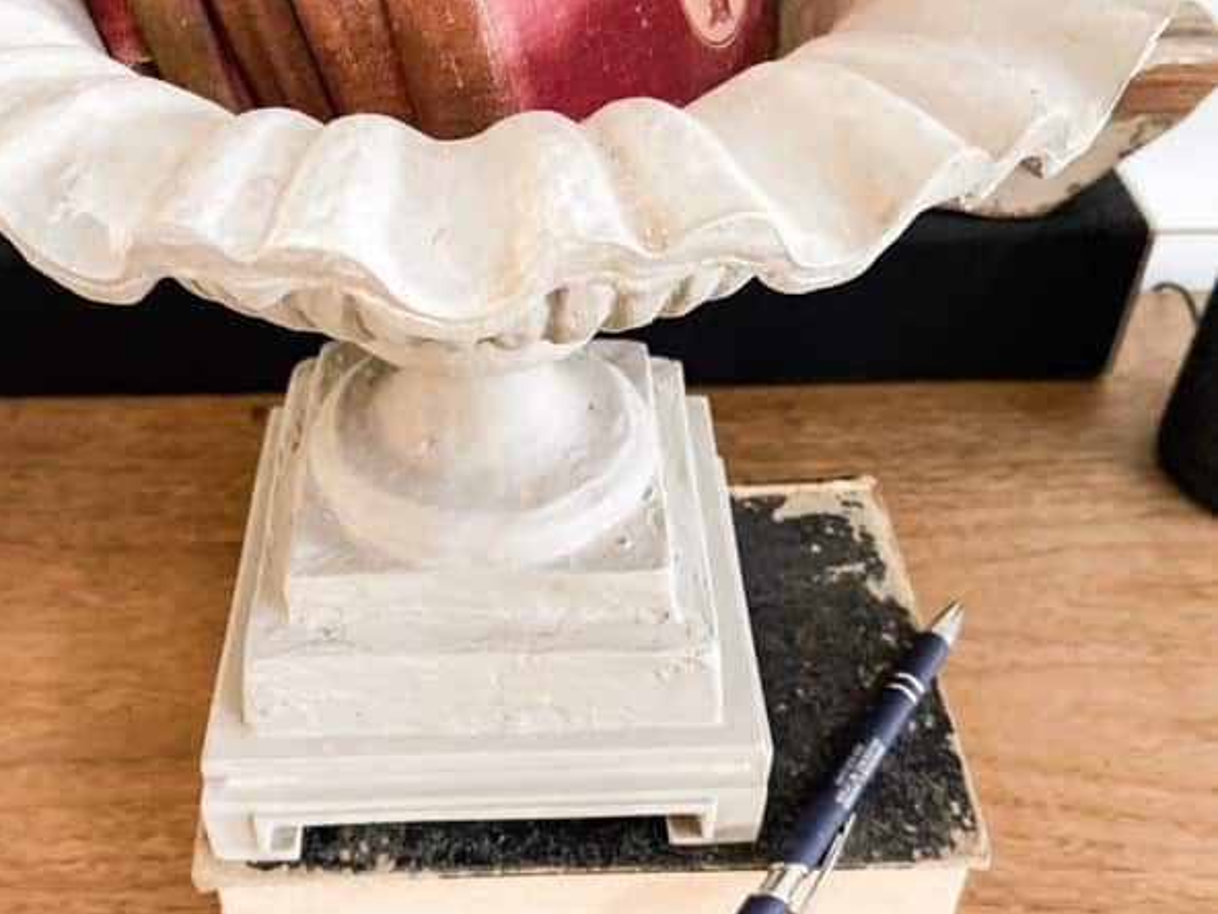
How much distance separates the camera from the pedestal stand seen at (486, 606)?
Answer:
60 cm
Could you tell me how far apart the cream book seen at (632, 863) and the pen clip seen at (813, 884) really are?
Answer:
5 cm
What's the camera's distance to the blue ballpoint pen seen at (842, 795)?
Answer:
63 cm
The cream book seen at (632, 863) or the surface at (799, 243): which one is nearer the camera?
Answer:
The surface at (799, 243)
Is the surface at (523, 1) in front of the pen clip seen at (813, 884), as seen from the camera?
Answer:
Yes
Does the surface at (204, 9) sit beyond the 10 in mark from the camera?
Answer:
Yes
